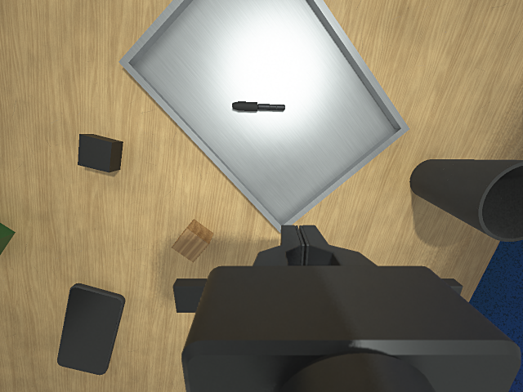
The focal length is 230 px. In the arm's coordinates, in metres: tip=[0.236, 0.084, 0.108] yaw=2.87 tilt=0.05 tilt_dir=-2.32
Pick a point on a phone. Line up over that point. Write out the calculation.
Phone: pixel (90, 328)
Going straight down, the gripper lands at: (278, 190)
Gap right in the picture ≈ -0.261 m
Gap up in the picture ≈ -0.197 m
Picture right, in the arm's axes = (cos(yaw), sin(yaw)) = (cos(2.87), sin(2.87)) = (-0.963, 0.268)
Picture up, in the arm's axes = (-sin(yaw), cos(yaw)) = (-0.268, -0.963)
Move = gap right × picture right + gap up × picture up = -0.261 × (-0.963, 0.268) + (-0.197) × (-0.268, -0.963) = (0.304, 0.120) m
Goal = tip + move = (0.236, 0.084) + (0.304, 0.120) = (0.540, 0.204) m
Distance to move = √(0.304² + 0.120²) = 0.327 m
Lined up before moving (within 0.02 m)? 0.327 ≥ 0.02, so no
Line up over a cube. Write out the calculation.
Cube: pixel (193, 241)
Going straight down, the gripper lands at: (278, 190)
Gap right in the picture ≈ -0.100 m
Gap up in the picture ≈ -0.053 m
Picture right, in the arm's axes = (cos(yaw), sin(yaw)) = (cos(2.87), sin(2.87)) = (-0.963, 0.268)
Picture up, in the arm's axes = (-sin(yaw), cos(yaw)) = (-0.268, -0.963)
Move = gap right × picture right + gap up × picture up = -0.100 × (-0.963, 0.268) + (-0.053) × (-0.268, -0.963) = (0.111, 0.024) m
Goal = tip + move = (0.236, 0.084) + (0.111, 0.024) = (0.347, 0.108) m
Distance to move = √(0.111² + 0.024²) = 0.114 m
Lined up before moving (within 0.02 m)? 0.114 ≥ 0.02, so no
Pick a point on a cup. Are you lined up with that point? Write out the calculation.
Cup: pixel (470, 190)
Going straight down, the gripper lands at: (278, 190)
Gap right in the picture ≈ 0.155 m
Gap up in the picture ≈ 0.020 m
Picture right, in the arm's axes = (cos(yaw), sin(yaw)) = (cos(2.87), sin(2.87)) = (-0.963, 0.268)
Picture up, in the arm's axes = (-sin(yaw), cos(yaw)) = (-0.268, -0.963)
Move = gap right × picture right + gap up × picture up = 0.155 × (-0.963, 0.268) + 0.020 × (-0.268, -0.963) = (-0.155, 0.022) m
Goal = tip + move = (0.236, 0.084) + (-0.155, 0.022) = (0.081, 0.106) m
Distance to move = √((-0.155)² + 0.022²) = 0.157 m
Lined up (within 0.02 m)? 0.157 ≥ 0.02, so no
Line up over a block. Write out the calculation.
Block: pixel (100, 153)
Going straight down, the gripper lands at: (278, 190)
Gap right in the picture ≈ -0.194 m
Gap up in the picture ≈ 0.047 m
Picture right, in the arm's axes = (cos(yaw), sin(yaw)) = (cos(2.87), sin(2.87)) = (-0.963, 0.268)
Picture up, in the arm's axes = (-sin(yaw), cos(yaw)) = (-0.268, -0.963)
Move = gap right × picture right + gap up × picture up = -0.194 × (-0.963, 0.268) + 0.047 × (-0.268, -0.963) = (0.174, -0.097) m
Goal = tip + move = (0.236, 0.084) + (0.174, -0.097) = (0.410, -0.013) m
Distance to move = √(0.174² + (-0.097)²) = 0.199 m
Lined up before moving (within 0.02 m)? 0.199 ≥ 0.02, so no
